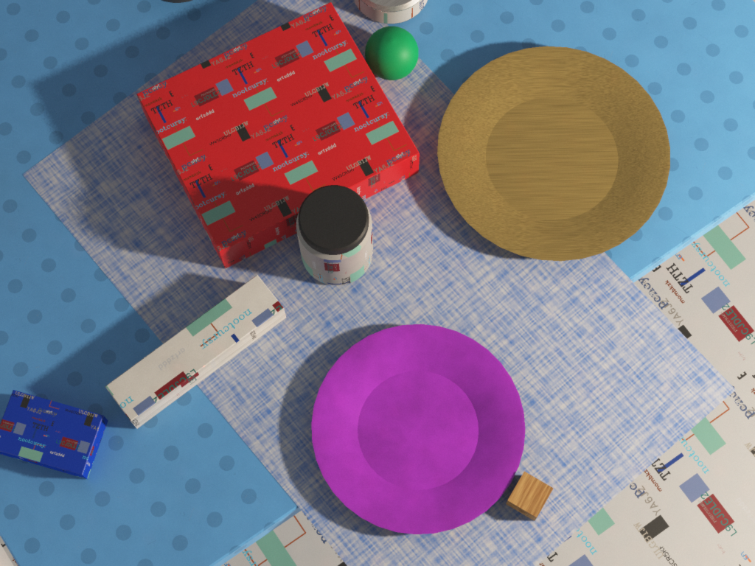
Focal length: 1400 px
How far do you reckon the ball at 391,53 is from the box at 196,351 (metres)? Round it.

~0.4 metres

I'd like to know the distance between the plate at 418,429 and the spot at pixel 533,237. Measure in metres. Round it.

~0.2 metres

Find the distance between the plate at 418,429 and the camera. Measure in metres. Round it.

~1.4 metres

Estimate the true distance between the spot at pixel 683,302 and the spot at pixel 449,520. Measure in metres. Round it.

~0.9 metres

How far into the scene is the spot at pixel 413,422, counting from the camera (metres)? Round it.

~1.4 metres

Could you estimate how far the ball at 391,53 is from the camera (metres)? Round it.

~1.4 metres

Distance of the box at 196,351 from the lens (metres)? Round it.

~1.4 metres

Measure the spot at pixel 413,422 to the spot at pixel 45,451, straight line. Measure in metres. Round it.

~0.4 metres

